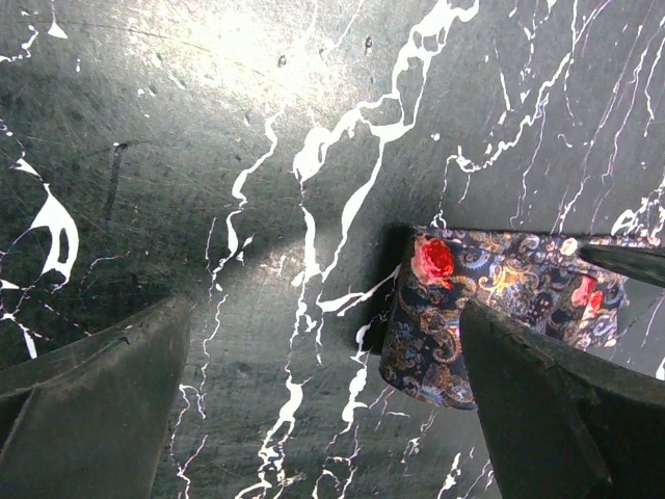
what is distance of the surface at (471,356) to the camera
about 5.4 in

what is distance of the surface at (599,220) to the camera
about 10.3 in

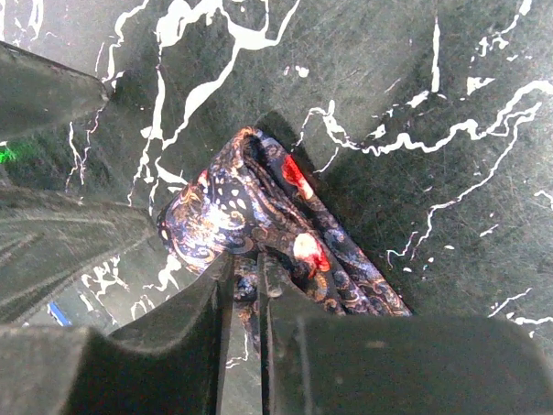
what is distance of the surface at (275,47) to the camera
about 5.3 in

what is distance of the surface at (474,216) to the camera
about 4.8 in

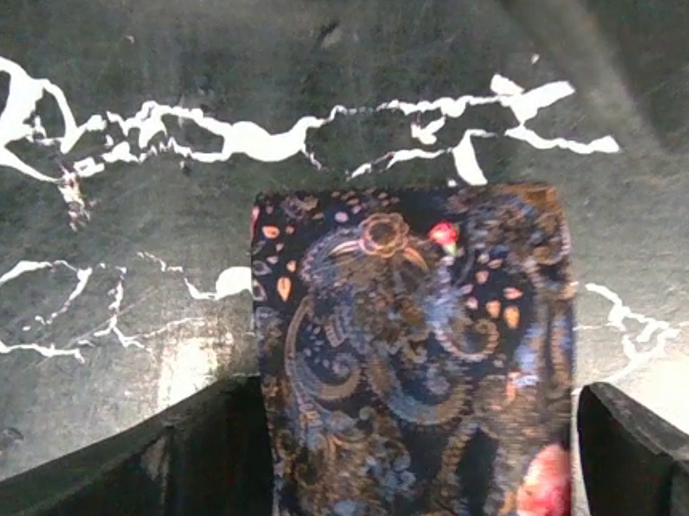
what is distance of the surface at (349,45) to the camera
about 6.7 in

what is distance of the surface at (595,96) to the camera
about 6.6 in

